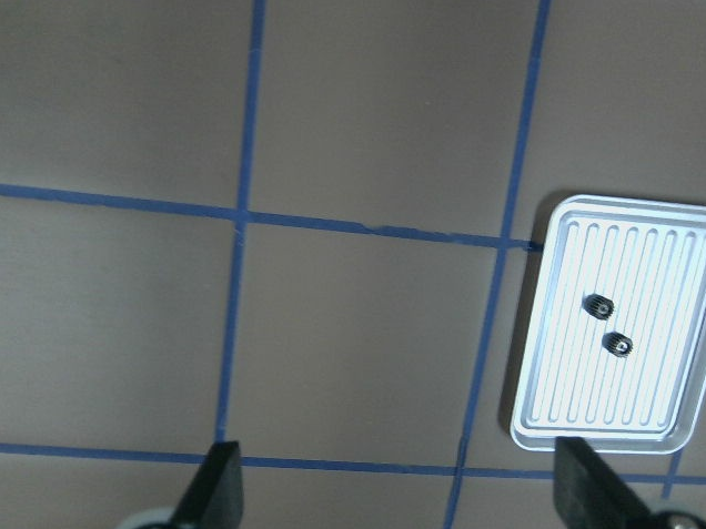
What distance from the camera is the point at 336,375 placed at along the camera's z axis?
0.480 m

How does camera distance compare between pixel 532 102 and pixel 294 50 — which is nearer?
pixel 294 50

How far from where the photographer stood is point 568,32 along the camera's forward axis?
0.425 meters

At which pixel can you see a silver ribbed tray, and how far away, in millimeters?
(654, 386), 511 millimeters

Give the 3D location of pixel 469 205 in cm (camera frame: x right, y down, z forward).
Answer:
(10.2, -5.2, 45.2)

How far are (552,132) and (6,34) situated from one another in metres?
0.441

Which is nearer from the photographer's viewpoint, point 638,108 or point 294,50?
point 294,50

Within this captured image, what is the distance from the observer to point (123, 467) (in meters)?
0.483

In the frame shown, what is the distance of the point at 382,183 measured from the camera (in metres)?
0.442

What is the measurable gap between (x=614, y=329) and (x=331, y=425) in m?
0.285

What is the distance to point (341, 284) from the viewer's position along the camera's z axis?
0.460 m

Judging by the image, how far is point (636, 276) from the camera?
48.0 cm

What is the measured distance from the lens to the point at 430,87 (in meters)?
0.426

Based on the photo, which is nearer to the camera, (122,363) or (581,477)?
(581,477)

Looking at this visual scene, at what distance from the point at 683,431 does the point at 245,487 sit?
44.6cm

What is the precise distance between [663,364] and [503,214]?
229 mm

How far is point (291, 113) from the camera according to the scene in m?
0.420

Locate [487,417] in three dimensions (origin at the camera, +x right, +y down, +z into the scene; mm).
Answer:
(132, 150, 506)
